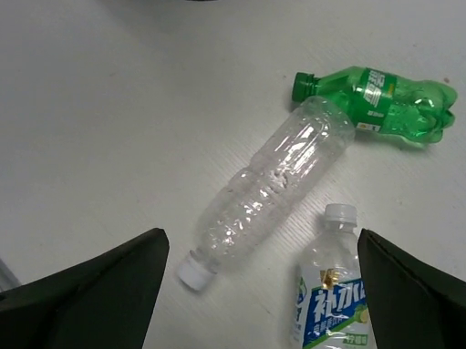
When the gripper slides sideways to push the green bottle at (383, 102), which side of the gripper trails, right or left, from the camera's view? Left.
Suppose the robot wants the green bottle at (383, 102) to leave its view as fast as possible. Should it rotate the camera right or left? Left.
